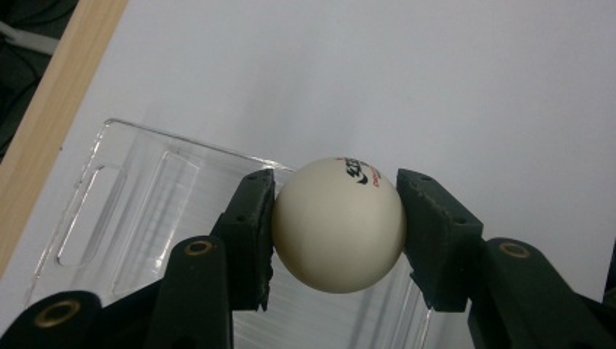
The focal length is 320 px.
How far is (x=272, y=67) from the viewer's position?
311mm

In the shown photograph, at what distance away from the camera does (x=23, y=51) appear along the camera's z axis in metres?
1.31

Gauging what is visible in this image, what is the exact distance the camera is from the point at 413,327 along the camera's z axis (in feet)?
0.81

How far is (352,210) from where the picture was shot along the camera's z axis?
0.07 metres

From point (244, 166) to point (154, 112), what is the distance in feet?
0.39

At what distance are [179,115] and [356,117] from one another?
0.18 m

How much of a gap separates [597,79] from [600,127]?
0.133ft

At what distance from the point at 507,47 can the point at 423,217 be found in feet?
0.90

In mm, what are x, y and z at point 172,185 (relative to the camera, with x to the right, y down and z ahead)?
(-133, 10, 308)

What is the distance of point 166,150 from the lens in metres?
0.32

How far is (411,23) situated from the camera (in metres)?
0.29

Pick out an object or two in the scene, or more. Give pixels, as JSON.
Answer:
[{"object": "clear plastic tray", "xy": [109, 197]}]

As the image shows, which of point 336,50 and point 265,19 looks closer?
point 336,50

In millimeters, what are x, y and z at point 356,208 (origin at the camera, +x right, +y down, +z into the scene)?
(11, 8, 72)

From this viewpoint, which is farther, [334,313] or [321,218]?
[334,313]

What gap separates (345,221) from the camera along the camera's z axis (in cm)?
7.1

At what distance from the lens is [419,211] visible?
3.00 inches
